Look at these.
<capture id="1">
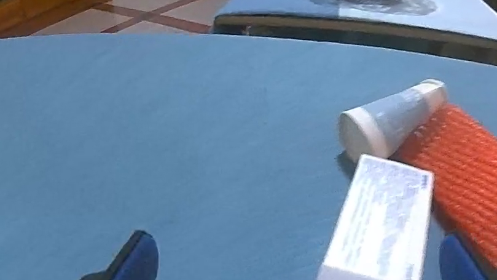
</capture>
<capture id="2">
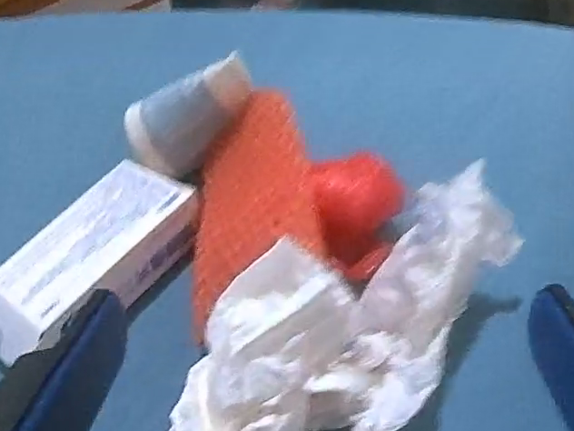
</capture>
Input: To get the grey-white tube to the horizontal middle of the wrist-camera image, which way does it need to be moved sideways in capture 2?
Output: right
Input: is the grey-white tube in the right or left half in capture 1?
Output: right
